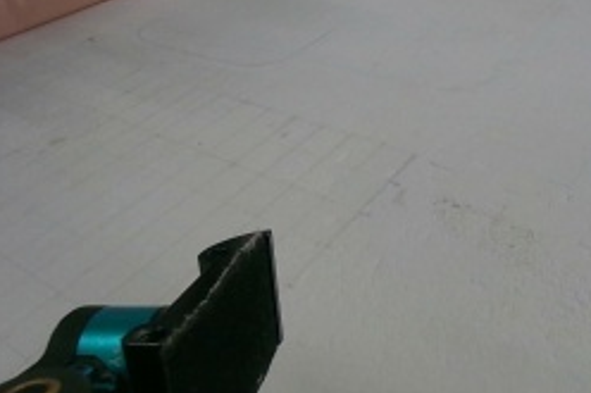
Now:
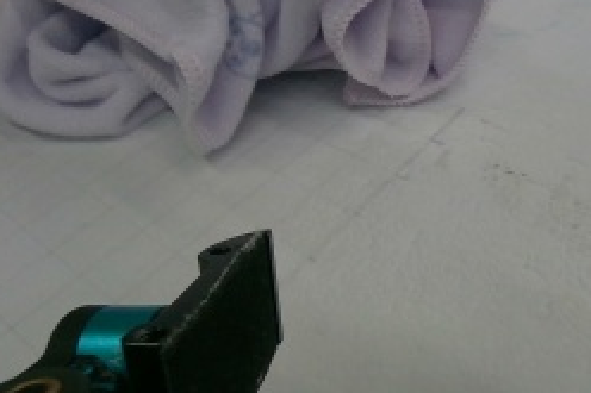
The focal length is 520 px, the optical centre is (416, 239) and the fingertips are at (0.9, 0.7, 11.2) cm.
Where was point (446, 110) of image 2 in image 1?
[402, 156]
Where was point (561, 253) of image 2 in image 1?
[500, 269]
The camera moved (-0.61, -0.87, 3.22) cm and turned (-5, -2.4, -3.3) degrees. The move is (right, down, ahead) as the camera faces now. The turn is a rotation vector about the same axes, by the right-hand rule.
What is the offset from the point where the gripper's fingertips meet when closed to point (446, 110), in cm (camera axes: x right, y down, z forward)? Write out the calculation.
Match in image 1: (402, 156)
Lens distortion: small
Without the rotation = (402, 156) rotated by (5, 2.4, 3.3) degrees = (430, 109)
Parallax in x = 430 - 446 = -16 px
Pixels from centre = 430 - 416 = 14 px
Depth = (focal length * move right - pixels from centre * move ahead) / parallax = (520 * (-0.61) - 14 * 3.22) / (-16) = (-317.2 - 45.08) / (-16) = -362.28 / (-16) = 22.6 cm
Right of the camera = (x - centre x) * depth / focal length = (446 - 416) * 22.6 / 520 = 1.3 cm
Down from the camera = (y - centre y) * depth / focal length = (110 - 239) * 22.6 / 520 = -5.6 cm
Offset = (right, down, depth) - fingertips = (1.3, -5.6, 22.6) - (0.9, 0.7, 11.2) = (0.4, -6.3, 11.4) cm
Would the fingertips close on that exact spot? no
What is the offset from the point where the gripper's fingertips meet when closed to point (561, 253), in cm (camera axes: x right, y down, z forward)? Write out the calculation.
Match in image 1: (500, 269)
Lens distortion: small
Without the rotation = (500, 269) rotated by (5, 2.4, 3.3) degrees = (522, 229)
Parallax in x = 522 - 561 = -39 px
Pixels from centre = 522 - 416 = 106 px
Depth = (focal length * move right - pixels from centre * move ahead) / parallax = (520 * (-0.61) - 106 * 3.22) / (-39) = (-317.2 - 341.32) / (-39) = -658.52 / (-39) = 16.9 cm
Right of the camera = (x - centre x) * depth / focal length = (561 - 416) * 16.9 / 520 = 4.7 cm
Down from the camera = (y - centre y) * depth / focal length = (253 - 239) * 16.9 / 520 = 0.5 cm
Offset = (right, down, depth) - fingertips = (4.7, 0.5, 16.9) - (0.9, 0.7, 11.2) = (3.8, -0.2, 5.7) cm
Would the fingertips close on that exact spot? no
